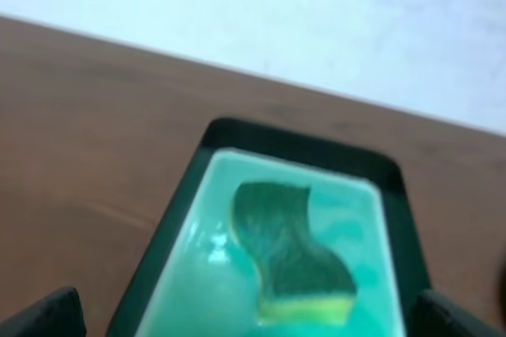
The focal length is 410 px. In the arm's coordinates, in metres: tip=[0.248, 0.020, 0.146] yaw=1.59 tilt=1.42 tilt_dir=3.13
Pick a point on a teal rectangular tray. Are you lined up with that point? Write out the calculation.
Teal rectangular tray: at (181, 304)
Where the gripper would land if lowered straight down: below the picture
Error right in the picture ≈ -0.014 m
Error up in the picture ≈ 0.107 m
Picture right, in the arm's axes = (cos(yaw), sin(yaw)) = (cos(1.59), sin(1.59)) = (-0.019, 1.000)
Picture up, in the arm's axes = (-sin(yaw), cos(yaw)) = (-1.000, -0.019)
Move = error right × picture right + error up × picture up = -0.014 × (-0.019, 1.000) + 0.107 × (-1.000, -0.019) = (-0.107, -0.016) m
New position = tip + move = (0.248, 0.020) + (-0.107, -0.016) = (0.141, 0.004) m
Length of the move = √((-0.107)² + (-0.016)²) = 0.108 m
Lined up (within 0.02 m)? 0.108 ≥ 0.02, so no
